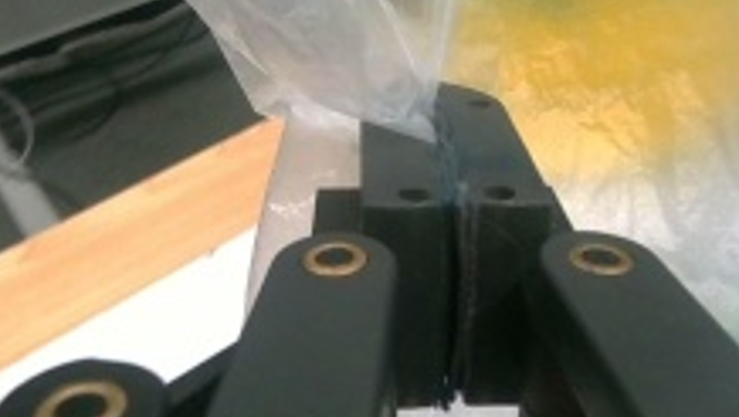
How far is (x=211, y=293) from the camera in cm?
31.7

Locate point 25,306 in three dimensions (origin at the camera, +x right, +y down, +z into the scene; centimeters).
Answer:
(-15.9, 4.5, 34.5)

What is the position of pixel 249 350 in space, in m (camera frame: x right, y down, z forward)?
(-0.011, 0.013, 0.066)

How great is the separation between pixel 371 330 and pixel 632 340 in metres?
0.024

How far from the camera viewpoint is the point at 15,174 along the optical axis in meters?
1.511

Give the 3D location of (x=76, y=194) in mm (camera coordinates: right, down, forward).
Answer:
(-583, -28, 1480)

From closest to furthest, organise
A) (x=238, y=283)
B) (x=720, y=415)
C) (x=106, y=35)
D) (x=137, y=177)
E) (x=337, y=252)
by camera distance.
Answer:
(x=720, y=415), (x=337, y=252), (x=238, y=283), (x=137, y=177), (x=106, y=35)

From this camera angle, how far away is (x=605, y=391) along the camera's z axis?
0.065m

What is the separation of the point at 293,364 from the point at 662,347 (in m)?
0.033

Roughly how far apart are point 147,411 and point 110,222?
13.64 inches

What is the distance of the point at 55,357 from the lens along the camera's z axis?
0.299 m

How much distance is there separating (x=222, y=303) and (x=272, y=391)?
0.257 meters

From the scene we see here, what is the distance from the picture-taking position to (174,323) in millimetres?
306

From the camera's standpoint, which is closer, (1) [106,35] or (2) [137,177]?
(2) [137,177]

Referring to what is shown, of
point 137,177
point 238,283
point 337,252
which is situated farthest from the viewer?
point 137,177

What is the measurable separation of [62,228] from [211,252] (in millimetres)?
104

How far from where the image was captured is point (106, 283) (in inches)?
13.90

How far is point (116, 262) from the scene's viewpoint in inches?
14.32

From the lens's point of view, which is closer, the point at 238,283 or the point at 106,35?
the point at 238,283

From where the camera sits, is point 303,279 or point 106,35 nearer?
point 303,279

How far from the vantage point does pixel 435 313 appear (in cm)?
9.3

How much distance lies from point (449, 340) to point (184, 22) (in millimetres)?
2044

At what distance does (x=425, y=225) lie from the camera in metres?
0.091
